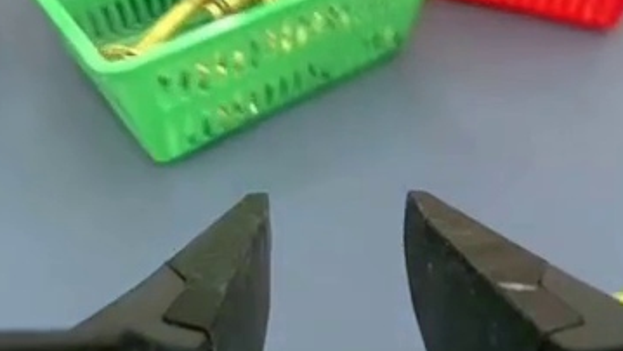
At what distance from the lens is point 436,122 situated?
228 mm

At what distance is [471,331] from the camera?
80mm

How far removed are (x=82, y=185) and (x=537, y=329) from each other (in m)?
0.181

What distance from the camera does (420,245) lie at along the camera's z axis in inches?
3.79

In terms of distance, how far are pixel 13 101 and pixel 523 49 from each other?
0.757ft

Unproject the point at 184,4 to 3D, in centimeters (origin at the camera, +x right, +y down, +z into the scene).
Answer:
(-5.8, -7.9, 25.3)

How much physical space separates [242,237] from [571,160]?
0.167 m

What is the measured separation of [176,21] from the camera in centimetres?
24.8

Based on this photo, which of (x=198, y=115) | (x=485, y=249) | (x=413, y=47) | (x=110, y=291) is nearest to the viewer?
(x=485, y=249)

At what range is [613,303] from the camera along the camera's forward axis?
6.9 cm

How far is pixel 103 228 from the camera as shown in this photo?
19.3 cm

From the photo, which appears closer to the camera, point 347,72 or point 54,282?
point 54,282

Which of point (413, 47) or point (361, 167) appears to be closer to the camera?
point (361, 167)

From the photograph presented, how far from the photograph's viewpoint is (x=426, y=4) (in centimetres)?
28.9

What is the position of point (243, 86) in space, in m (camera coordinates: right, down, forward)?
(-0.025, -0.032, 0.202)

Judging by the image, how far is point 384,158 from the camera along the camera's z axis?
0.214 m

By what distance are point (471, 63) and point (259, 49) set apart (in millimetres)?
109

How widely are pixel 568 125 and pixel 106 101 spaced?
0.190 m

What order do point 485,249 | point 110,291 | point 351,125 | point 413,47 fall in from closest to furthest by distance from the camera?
1. point 485,249
2. point 110,291
3. point 351,125
4. point 413,47

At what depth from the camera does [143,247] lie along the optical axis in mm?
188

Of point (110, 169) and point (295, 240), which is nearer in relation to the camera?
point (295, 240)

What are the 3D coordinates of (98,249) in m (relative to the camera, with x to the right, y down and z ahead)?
(-0.071, 0.024, 0.187)
